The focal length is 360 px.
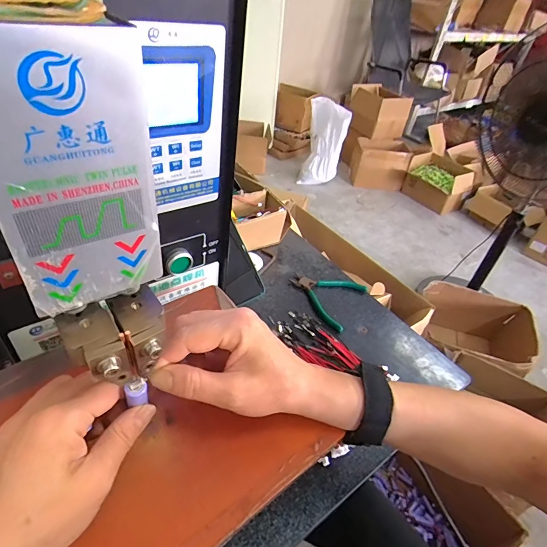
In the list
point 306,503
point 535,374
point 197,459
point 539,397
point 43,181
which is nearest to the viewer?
point 43,181

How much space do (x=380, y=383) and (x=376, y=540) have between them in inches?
14.87

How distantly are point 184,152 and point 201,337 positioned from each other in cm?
17.0

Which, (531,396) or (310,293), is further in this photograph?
(531,396)

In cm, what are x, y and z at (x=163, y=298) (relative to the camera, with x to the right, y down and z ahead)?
(-12.8, 2.9, 41.7)

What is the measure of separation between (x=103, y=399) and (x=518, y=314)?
5.452ft

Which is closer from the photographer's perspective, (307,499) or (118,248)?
(118,248)

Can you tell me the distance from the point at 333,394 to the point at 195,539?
0.126 m

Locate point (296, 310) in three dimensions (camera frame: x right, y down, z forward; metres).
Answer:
(0.036, 0.057, 0.552)

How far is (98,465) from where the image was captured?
208 millimetres

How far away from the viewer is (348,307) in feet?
1.891

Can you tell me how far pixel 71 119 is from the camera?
0.464 ft

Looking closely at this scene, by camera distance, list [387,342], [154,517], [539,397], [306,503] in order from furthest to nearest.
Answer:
[539,397] → [387,342] → [306,503] → [154,517]

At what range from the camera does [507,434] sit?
0.918ft

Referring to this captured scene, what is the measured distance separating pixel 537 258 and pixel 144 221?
2.781 m

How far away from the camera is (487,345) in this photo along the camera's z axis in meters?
1.703

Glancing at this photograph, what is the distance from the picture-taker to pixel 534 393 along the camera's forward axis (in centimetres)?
119.4

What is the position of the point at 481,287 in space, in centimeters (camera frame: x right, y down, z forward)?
(126.3, 8.5, 217.7)

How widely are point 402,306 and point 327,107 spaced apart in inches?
79.81

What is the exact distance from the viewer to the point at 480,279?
2192mm

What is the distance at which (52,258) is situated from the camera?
0.558ft

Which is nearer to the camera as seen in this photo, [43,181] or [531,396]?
[43,181]

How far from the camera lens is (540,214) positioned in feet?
7.684
